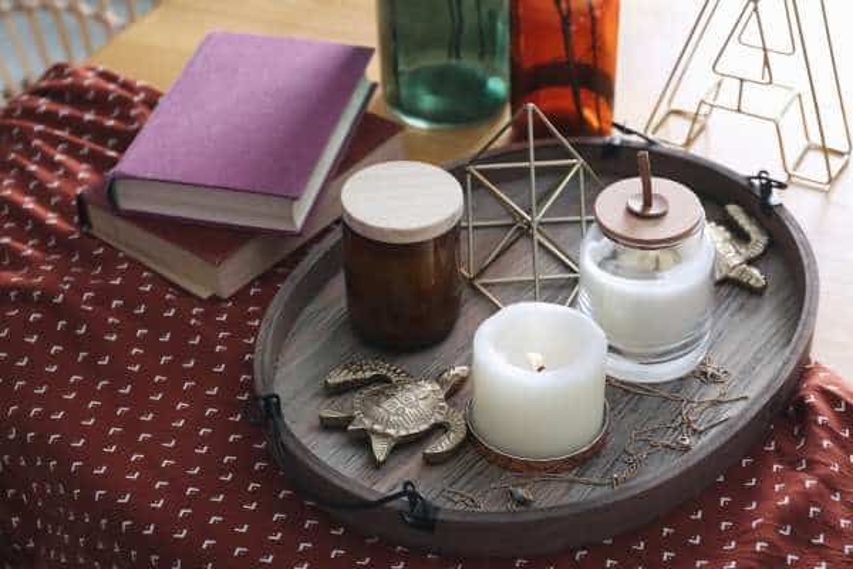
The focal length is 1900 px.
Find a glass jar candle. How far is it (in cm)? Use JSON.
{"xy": [648, 278], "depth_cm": 122.3}
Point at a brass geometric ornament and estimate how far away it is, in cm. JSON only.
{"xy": [523, 212], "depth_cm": 137.7}
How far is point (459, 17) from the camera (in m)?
1.506
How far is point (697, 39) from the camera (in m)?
1.642
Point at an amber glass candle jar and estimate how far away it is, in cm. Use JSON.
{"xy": [403, 253], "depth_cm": 124.3}
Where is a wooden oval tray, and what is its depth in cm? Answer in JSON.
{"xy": [558, 507], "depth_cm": 115.0}
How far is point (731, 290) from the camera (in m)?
1.331
